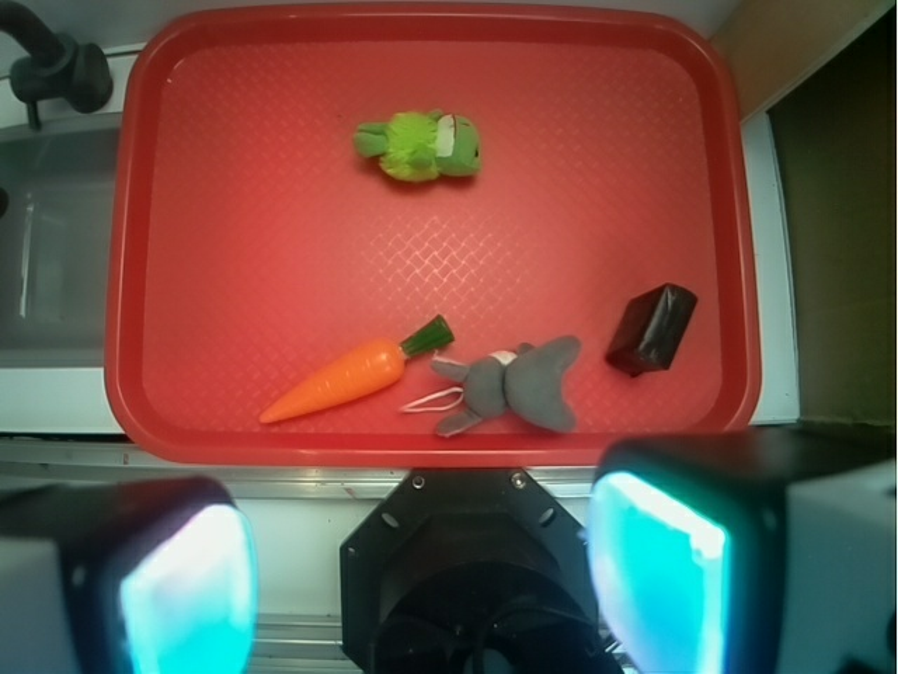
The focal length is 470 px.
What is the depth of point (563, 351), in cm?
24.7
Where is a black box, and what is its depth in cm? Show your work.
Location: (650, 329)
Edge pixels: (630, 376), (672, 284)
Span in pixels = √((672 - 630)² + (376 - 284)²) = 101 px
True span ≈ 5.9 cm
Distance = focal length · true span / span in pixels = 470 · 5.9 / 101 = 27.5 cm
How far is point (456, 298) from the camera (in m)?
0.296
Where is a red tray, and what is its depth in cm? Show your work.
Location: (423, 434)
Edge pixels: (112, 235), (749, 235)
Span in pixels = 749 - 112 = 637 px
True span ≈ 40.6 cm
Distance = focal length · true span / span in pixels = 470 · 40.6 / 637 = 30.0 cm
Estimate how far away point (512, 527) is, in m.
0.254
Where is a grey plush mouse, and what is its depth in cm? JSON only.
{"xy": [512, 388], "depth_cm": 25.0}
